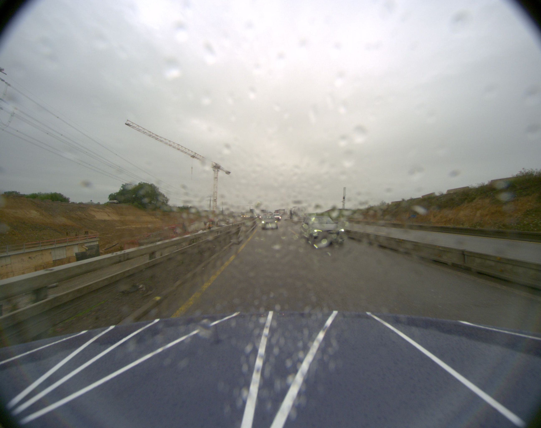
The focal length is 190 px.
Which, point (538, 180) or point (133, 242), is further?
point (133, 242)

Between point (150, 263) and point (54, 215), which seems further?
point (54, 215)

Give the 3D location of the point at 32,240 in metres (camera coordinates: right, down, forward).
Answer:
(-40.67, 4.18, 32.31)

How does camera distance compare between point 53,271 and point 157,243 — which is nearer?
point 53,271

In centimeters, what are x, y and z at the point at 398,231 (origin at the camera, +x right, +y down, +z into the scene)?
(1062, 127, 1587)

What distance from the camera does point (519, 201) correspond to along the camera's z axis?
14.6m

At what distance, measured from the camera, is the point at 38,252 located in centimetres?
3059

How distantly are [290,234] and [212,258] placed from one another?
9016 millimetres

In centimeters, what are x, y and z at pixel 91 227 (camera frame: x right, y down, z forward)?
(-5779, 363, 6103)

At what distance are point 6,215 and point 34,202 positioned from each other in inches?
912

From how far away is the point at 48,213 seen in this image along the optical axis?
5060 cm

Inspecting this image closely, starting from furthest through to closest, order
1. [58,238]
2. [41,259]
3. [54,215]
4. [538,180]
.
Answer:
[54,215], [58,238], [41,259], [538,180]

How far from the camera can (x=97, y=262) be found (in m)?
39.7

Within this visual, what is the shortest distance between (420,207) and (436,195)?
490 cm

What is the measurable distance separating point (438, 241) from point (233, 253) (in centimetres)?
1096

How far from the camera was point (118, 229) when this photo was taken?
69563mm

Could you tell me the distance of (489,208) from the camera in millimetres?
16635

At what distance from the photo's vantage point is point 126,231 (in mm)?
68125

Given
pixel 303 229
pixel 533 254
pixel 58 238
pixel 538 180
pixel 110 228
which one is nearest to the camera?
pixel 533 254

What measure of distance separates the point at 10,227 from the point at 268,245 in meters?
49.1

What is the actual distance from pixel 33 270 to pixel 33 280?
1.57 m

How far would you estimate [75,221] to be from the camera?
57717 mm

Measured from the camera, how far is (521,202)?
566 inches
